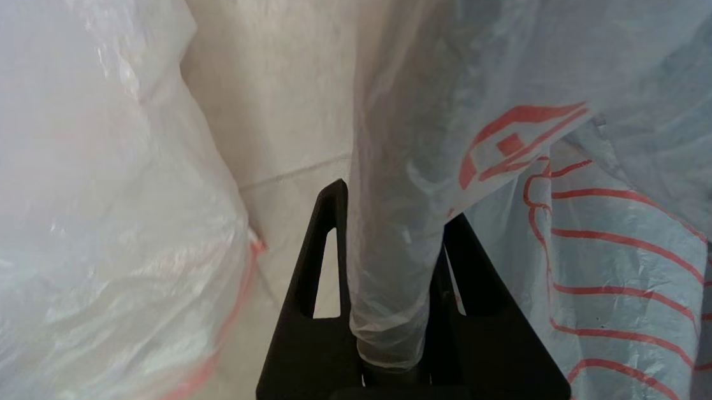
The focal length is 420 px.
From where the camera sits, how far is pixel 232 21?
32.6 centimetres

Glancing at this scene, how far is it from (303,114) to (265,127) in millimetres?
34

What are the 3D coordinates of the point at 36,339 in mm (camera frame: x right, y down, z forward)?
(-214, 93, 264)

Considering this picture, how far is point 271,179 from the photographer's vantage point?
14.27 inches

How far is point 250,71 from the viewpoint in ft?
1.12

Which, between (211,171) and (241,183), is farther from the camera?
(241,183)

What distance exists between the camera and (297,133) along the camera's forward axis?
35.7 centimetres

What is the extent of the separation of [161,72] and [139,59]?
12mm

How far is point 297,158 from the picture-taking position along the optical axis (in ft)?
1.19

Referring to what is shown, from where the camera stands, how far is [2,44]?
0.738ft

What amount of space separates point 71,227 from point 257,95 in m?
0.17

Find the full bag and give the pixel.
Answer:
[570, 167]

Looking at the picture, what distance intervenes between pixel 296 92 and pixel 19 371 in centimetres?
28.3

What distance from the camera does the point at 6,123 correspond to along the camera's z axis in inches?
9.35

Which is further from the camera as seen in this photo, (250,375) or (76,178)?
(250,375)

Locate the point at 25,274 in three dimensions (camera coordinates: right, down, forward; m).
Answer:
(-0.215, 0.048, 0.258)

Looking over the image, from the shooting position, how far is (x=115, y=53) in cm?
21.2
